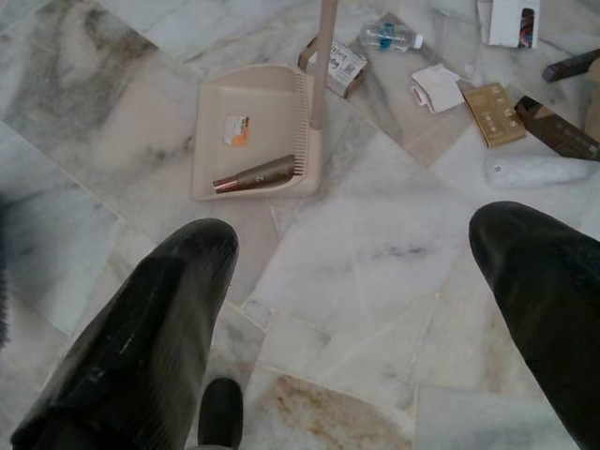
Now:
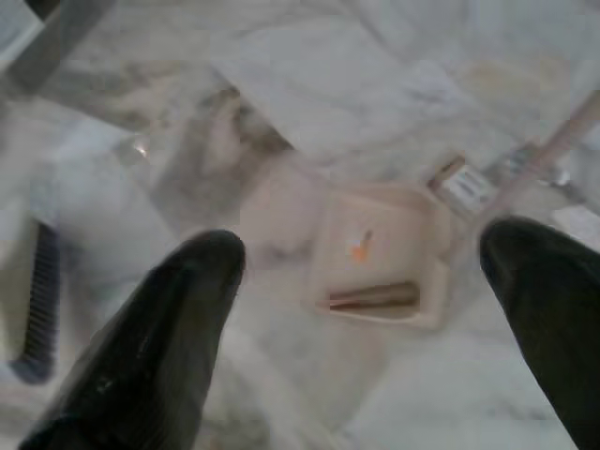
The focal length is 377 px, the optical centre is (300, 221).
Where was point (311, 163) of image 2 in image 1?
[179, 60]
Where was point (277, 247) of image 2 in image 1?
[158, 147]
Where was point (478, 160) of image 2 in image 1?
[342, 35]
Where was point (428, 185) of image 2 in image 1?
[298, 64]
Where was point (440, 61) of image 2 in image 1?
out of view
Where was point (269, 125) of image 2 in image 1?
[126, 26]
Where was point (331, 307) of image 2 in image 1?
[218, 191]
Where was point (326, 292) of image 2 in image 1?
[212, 180]
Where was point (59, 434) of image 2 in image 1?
on the gripper
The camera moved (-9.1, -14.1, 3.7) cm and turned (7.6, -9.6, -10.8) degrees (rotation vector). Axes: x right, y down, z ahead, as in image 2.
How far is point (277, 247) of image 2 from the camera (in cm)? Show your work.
In image 1: (158, 147)
Lens distortion: small
Corrected for the turn = (158, 147) rotated by (-7.6, 9.6, 10.8) degrees = (239, 182)
Shift in y = 182 − 247 = -65 px
Pixels from centre = 182 − 221 = -39 px
Depth = (focal length × move down − pixels from centre × move ahead) / shift = (377 × (-14.1) − (-39) × 3.7) / (-65) = (-5315.7 − (-144.3)) / (-65) = -5171.4 / (-65) = 79.6 cm
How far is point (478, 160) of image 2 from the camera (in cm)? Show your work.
In image 1: (342, 35)
Lens distortion: small
Corrected for the turn = (342, 35) rotated by (-7.6, 9.6, 10.8) degrees = (433, 104)
Shift in y = 104 − 160 = -56 px
Pixels from centre = 104 − 221 = -117 px
Depth = (focal length × move down − pixels from centre × move ahead) / shift = (377 × (-14.1) − (-117) × 3.7) / (-56) = (-5315.7 − (-432.9)) / (-56) = -4882.8 / (-56) = 87.2 cm
